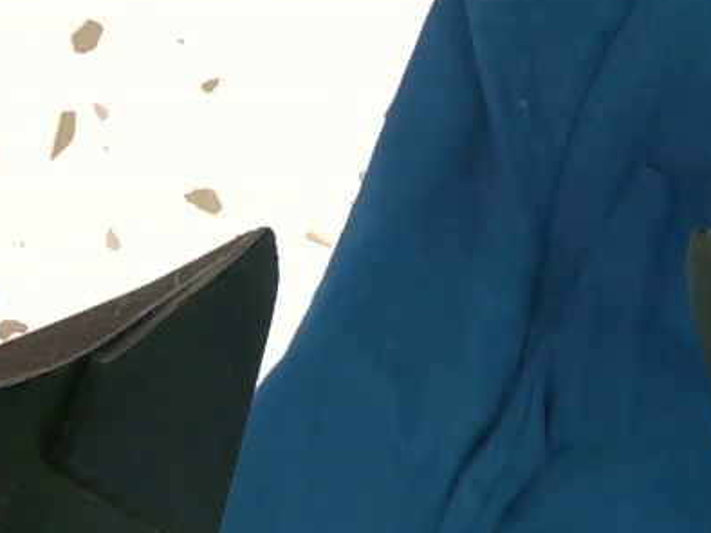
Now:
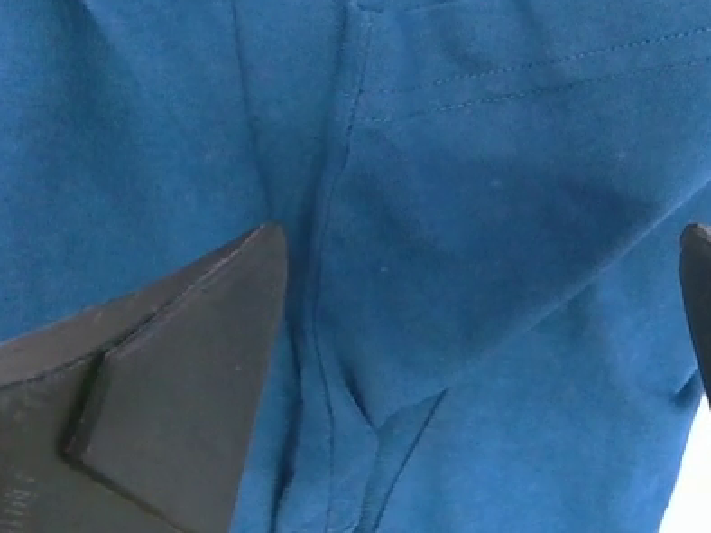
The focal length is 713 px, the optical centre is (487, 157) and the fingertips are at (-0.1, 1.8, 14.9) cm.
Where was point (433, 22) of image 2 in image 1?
[690, 192]
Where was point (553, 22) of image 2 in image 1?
out of view
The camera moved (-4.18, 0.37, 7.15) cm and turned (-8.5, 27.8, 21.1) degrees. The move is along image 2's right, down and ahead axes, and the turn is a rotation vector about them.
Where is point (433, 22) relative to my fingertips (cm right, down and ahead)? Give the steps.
Match in image 1: (690, 192)
Lens distortion: small
Without the rotation = (690, 192) rotated by (8.5, -27.8, -21.1) degrees = (323, 76)
Shift in x = 323 - 433 = -110 px
Pixels from centre = 323 - 487 = -164 px
Depth = (focal length * move right - pixels from centre * move ahead) / shift = (713 * (-4.18) - (-164) * 7.15) / (-110) = (-2980.34 - (-1172.6)) / (-110) = -1807.74 / (-110) = 16.4 cm
Right of the camera = (x - centre x) * depth / focal length = (433 - 487) * 16.4 / 713 = -1.2 cm
Down from the camera = (y - centre y) * depth / focal length = (22 - 157) * 16.4 / 713 = -3.1 cm
From the fingertips = (right, down, depth) - fingertips = (-1.2, -3.1, 16.4) - (-0.1, 1.8, 14.9) = (-1.1, -4.9, 1.5) cm
If I closed now, would that point be between the fingertips? no
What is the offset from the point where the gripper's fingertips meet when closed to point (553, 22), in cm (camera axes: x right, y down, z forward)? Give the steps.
Match in image 1: out of view, so can't triangulate
Depth by eye ~ 16.3 cm
Right of the camera = (x - centre x) * depth / focal length = (553 - 487) * 16.3 / 713 = 1.5 cm
Down from the camera = (y - centre y) * depth / focal length = (22 - 157) * 16.3 / 713 = -3.1 cm
From the fingertips = (right, down, depth) - fingertips = (1.5, -3.1, 16.3) - (-0.1, 1.8, 14.9) = (1.6, -4.9, 1.4) cm
If I closed now, would that point be between the fingertips? no
